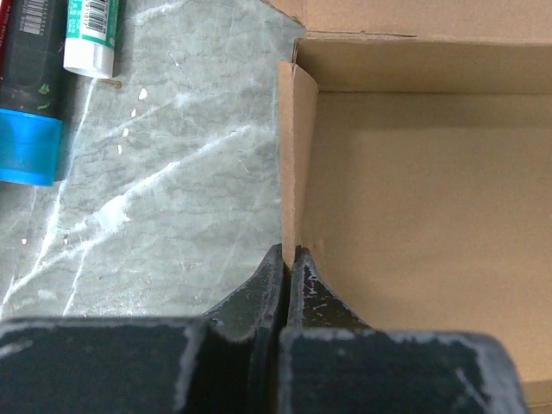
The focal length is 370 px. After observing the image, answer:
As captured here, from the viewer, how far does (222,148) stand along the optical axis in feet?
0.637

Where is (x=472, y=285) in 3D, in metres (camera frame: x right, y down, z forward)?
(0.108, 0.043, 0.195)

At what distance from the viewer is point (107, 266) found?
200 mm

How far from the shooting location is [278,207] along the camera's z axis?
19.7 centimetres

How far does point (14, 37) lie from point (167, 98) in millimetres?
68

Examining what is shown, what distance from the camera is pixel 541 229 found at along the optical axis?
0.631 feet

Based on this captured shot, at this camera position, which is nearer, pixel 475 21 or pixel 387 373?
pixel 387 373

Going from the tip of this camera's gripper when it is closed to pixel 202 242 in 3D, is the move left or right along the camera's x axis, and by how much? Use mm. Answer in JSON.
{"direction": "left", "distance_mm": 45}

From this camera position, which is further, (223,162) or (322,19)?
(223,162)

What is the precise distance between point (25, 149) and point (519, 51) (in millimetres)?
211

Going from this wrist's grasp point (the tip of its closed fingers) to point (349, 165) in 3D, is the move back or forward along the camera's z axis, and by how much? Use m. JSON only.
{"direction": "forward", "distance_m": 0.039}

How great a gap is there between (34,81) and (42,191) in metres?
0.053

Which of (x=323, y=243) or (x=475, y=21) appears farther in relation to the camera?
(x=323, y=243)

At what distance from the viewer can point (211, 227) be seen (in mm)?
198

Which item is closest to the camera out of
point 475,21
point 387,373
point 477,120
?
point 387,373

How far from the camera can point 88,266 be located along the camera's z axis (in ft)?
0.655

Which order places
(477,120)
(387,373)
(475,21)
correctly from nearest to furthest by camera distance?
(387,373) < (475,21) < (477,120)

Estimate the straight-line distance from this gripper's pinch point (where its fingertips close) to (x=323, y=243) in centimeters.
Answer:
4.7

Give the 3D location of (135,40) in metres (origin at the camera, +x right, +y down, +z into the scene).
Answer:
(-0.068, -0.082, 0.189)

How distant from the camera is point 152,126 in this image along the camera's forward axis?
193 mm

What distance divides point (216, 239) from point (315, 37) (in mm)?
114

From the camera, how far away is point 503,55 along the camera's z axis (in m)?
0.131

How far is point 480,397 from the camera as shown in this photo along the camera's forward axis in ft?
0.093

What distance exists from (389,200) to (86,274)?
16.2cm

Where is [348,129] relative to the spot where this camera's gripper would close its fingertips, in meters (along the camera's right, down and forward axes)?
(0.030, -0.057, 0.037)

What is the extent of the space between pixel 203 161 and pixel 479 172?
0.477 feet

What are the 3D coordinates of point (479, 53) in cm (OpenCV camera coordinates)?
(7.5, -5.6, 13.0)
